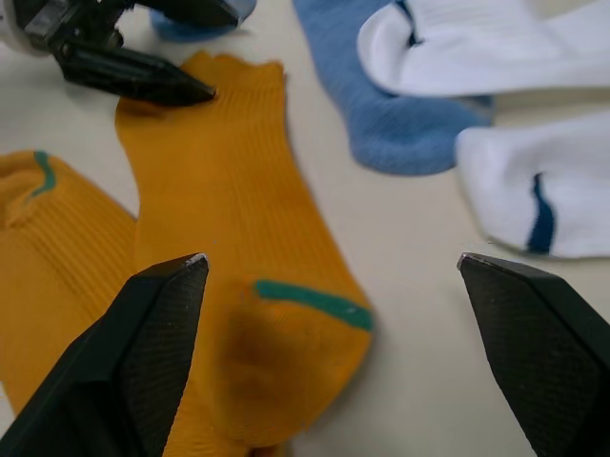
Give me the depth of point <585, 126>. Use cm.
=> 15.5
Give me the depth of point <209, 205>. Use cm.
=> 16.4
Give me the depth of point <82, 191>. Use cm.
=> 17.6
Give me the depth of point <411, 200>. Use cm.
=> 15.7
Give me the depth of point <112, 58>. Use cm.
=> 18.8
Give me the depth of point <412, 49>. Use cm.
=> 19.1
